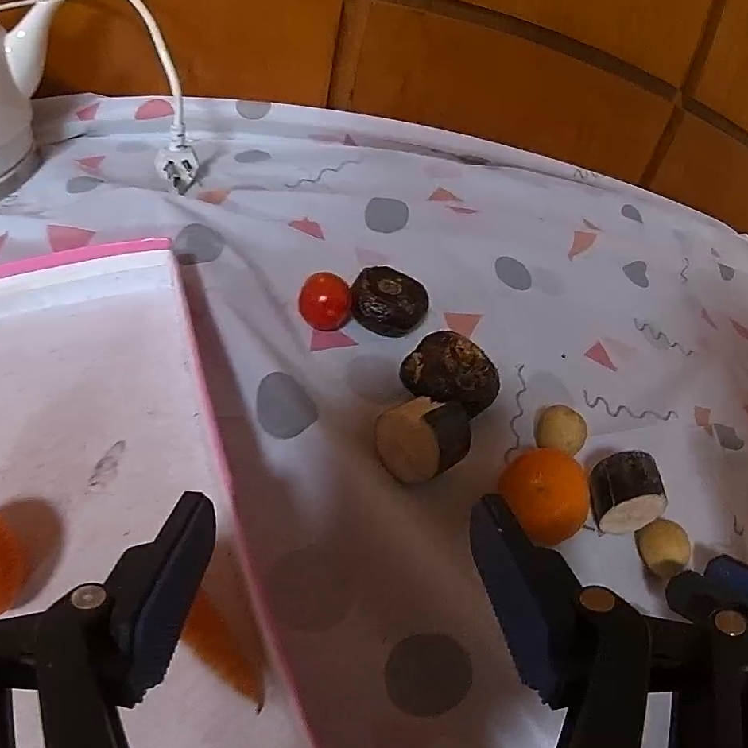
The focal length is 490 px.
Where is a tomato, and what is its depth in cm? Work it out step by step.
Location: (325, 294)
Edge pixels: (324, 272), (324, 330)
Apparent size = 330 - 272 = 58 px
Physical size ~ 2.9 cm
Depth = focal length * physical size / apparent size = 490 * 2.9 / 58 = 24.5 cm
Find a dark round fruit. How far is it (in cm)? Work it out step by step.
Location: (391, 301)
Edge pixels: (352, 286), (423, 318)
Apparent size = sqrt((423 - 352)**2 + (318 - 286)**2) = 78 px
Physical size ~ 4.1 cm
Depth = focal length * physical size / apparent size = 490 * 4.1 / 78 = 25.8 cm
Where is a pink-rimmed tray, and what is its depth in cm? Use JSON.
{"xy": [42, 391], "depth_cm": 19.3}
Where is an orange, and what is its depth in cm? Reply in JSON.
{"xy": [541, 484], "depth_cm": 17.6}
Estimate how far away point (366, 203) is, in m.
0.328
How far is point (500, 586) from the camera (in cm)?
8.9
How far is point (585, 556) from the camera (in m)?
0.188
